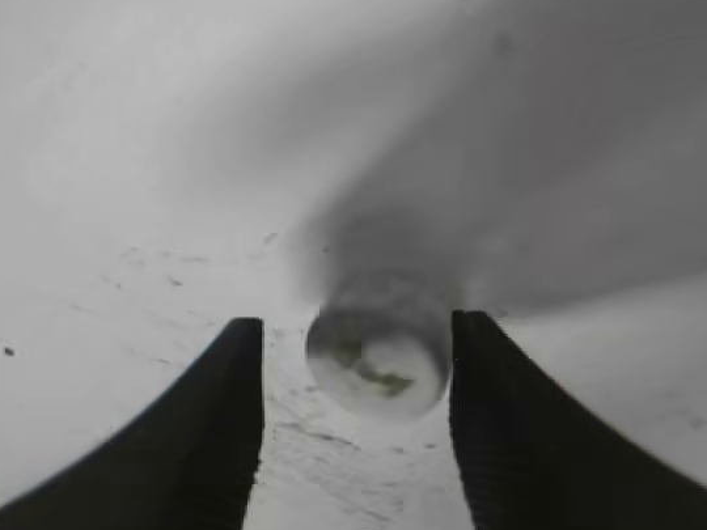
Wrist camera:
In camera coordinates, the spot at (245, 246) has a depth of 13.6cm.
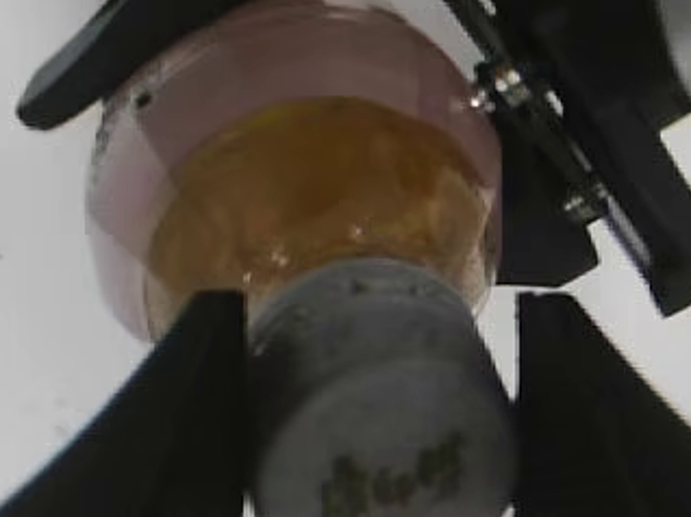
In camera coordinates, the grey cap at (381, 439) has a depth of 10.6cm.
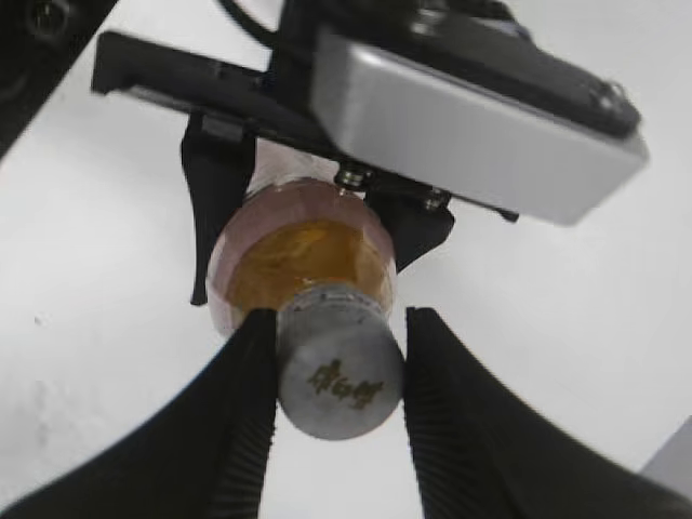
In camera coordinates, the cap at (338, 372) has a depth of 10.9cm.
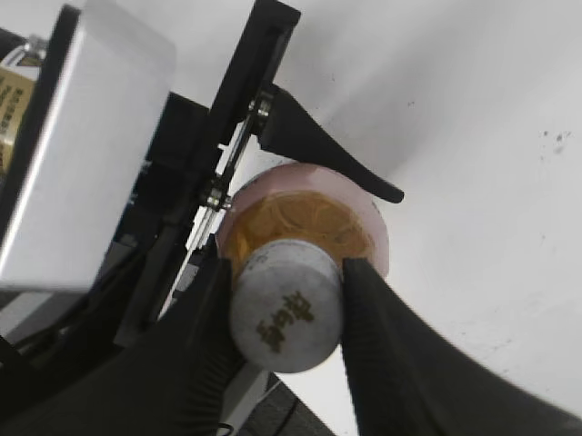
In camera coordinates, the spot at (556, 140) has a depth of 30.6cm.
